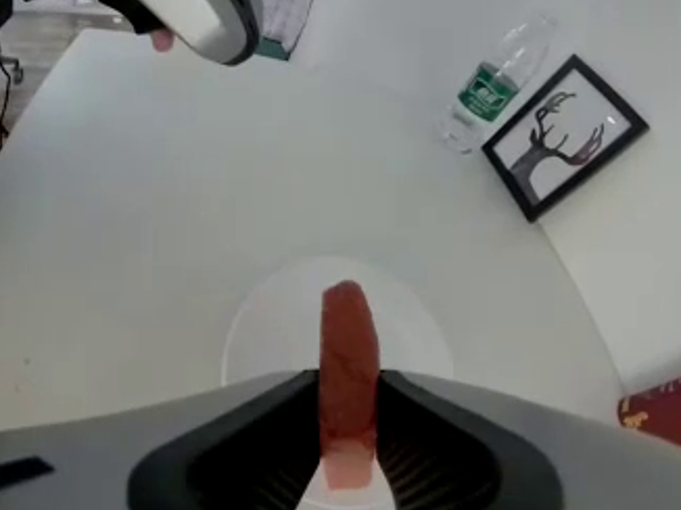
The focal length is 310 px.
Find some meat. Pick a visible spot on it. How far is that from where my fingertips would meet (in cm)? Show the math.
Where the fingertips would meet: pixel (333, 366), depth ~ 10.7 cm
Meat: pixel (349, 352), depth ~ 10.1 cm
Forward = object depth - fingertip depth = 10.1 - 10.7 = -0.6 cm
Right of the fingertips ~ 0.6 cm
Down from the fingertips ~ -0.8 cm
Straight-line distance = sqrt(forward**2 + right**2 + down**2) = sqrt((-0.6)**2 + 0.6**2 + (-0.8)**2) = 1.2 cm
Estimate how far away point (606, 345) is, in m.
0.329
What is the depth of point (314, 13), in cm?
121.5
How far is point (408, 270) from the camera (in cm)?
27.0
